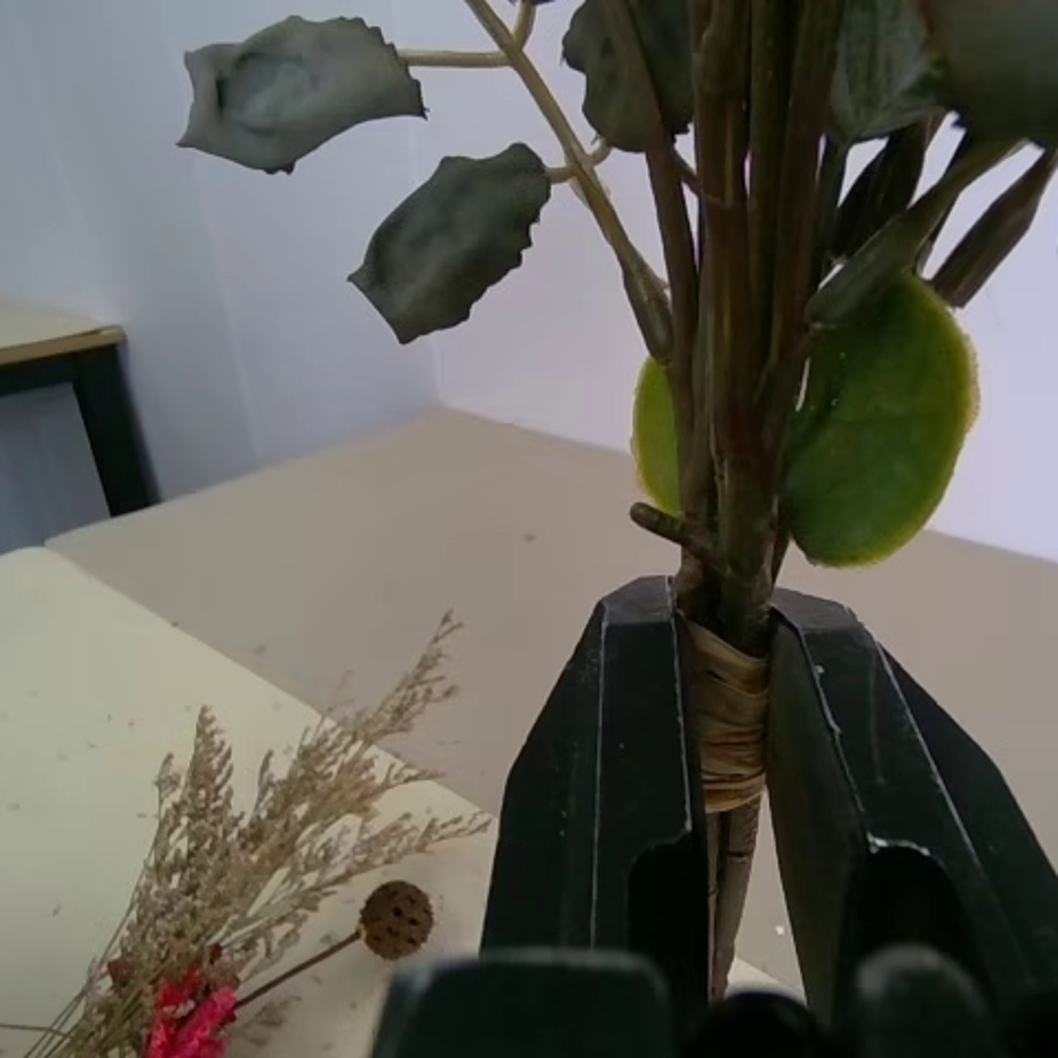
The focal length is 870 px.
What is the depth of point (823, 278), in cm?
8.5
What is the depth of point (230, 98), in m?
0.10
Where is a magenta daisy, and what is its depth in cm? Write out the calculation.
Position in the image: (173, 1019)
Edges: (158, 1010), (227, 1024)
Size in the image = sqrt((227 - 158)**2 + (1024 - 1010)**2) = 70 px
Physical size ~ 2.1 cm
Distance = focal length * physical size / size in the image = 870 * 2.1 / 70 = 26.1 cm
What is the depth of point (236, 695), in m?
0.48
